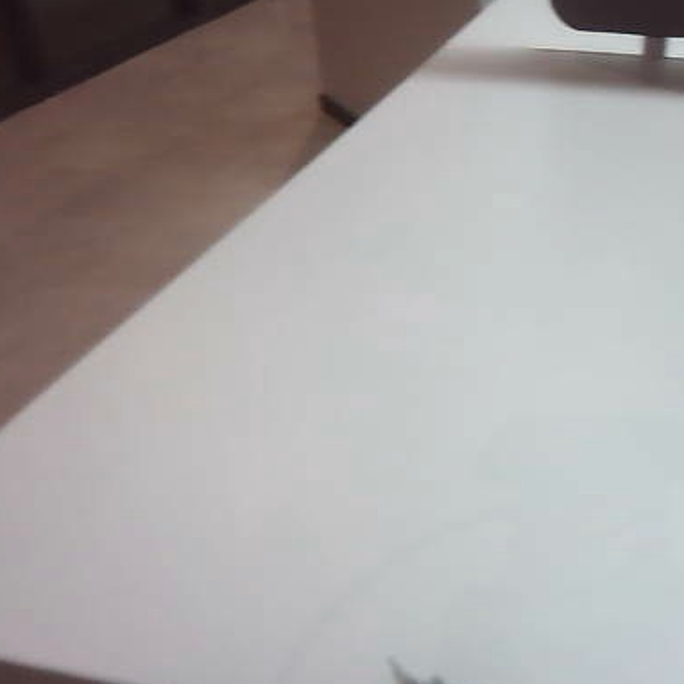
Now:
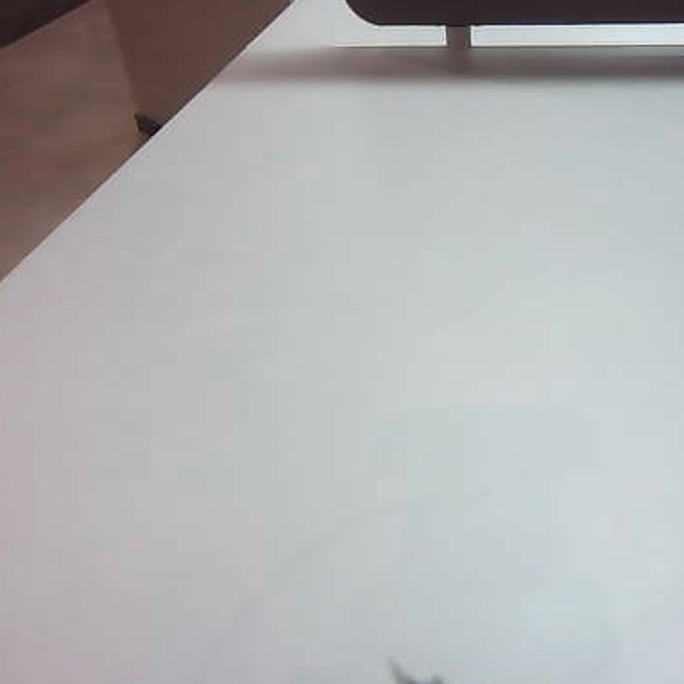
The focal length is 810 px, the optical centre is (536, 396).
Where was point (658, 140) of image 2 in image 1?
out of view
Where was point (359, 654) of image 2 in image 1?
[527, 647]
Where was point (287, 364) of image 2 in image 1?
[471, 353]
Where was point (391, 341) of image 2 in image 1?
[571, 343]
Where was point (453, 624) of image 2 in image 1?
[621, 634]
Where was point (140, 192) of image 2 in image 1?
[345, 172]
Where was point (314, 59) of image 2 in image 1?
[510, 59]
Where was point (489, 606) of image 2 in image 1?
[658, 623]
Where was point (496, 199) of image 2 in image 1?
[683, 214]
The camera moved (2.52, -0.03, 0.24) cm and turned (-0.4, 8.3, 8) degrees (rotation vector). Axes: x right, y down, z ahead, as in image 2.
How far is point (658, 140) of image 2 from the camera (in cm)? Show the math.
Same point in image 1: out of view, so can't triangulate
Depth by eye ~ 57.3 cm
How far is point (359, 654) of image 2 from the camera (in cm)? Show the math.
Same point in image 1: (527, 647)
Lens distortion: small
With the camera's turn undone = (527, 647) rotated by (0.4, -8.3, -8) degrees = (444, 650)
Disparity in x = 444 - 359 = 85 px
Pixels from centre = 444 - 536 = -92 px
Depth = (focal length * move right - pixels from centre * move ahead) / disparity = (810 * 2.52 - (-92) * 0.24) / 85 = (2041.2 - (-22.08)) / 85 = 2063.28 / 85 = 24.3 cm
